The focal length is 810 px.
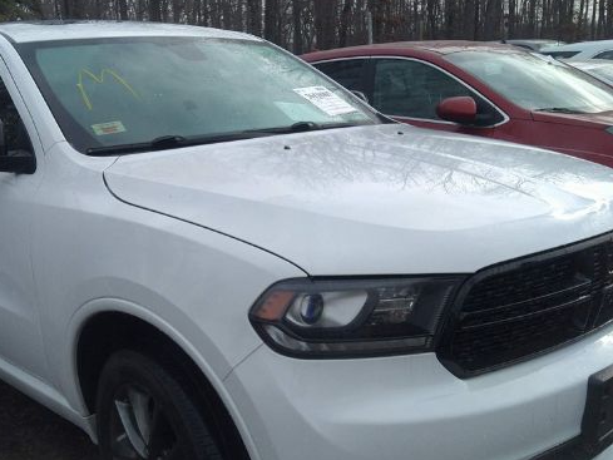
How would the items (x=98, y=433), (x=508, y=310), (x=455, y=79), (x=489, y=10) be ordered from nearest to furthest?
(x=508, y=310) < (x=98, y=433) < (x=455, y=79) < (x=489, y=10)

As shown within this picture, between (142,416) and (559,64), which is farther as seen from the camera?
(559,64)

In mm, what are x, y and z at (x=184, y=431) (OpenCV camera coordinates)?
(-329, 547, 2152)

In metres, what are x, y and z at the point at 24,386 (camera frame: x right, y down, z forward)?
(-1.08, 0.60, 3.00)

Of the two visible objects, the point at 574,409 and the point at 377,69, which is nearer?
the point at 574,409

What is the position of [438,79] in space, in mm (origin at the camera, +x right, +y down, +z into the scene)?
(893, -1024, 5724)

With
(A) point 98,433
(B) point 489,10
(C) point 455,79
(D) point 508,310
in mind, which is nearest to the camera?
(D) point 508,310

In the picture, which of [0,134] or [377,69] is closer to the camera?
[0,134]

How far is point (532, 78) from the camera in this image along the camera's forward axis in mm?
5825

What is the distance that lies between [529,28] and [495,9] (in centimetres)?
2296

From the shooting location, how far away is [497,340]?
82.9 inches

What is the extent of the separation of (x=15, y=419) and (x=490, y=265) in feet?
8.74

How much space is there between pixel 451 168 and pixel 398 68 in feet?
11.4

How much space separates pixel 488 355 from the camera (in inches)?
82.4

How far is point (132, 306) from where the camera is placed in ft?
7.41

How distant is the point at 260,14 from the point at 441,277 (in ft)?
105

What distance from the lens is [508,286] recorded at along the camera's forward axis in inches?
83.1

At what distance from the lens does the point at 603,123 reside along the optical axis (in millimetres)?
5096

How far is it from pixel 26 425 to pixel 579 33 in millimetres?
38015

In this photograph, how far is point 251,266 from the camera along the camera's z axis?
1.99 meters

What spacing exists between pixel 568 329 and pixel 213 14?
109 feet

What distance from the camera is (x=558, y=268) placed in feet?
7.35

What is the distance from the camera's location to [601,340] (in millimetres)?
2381
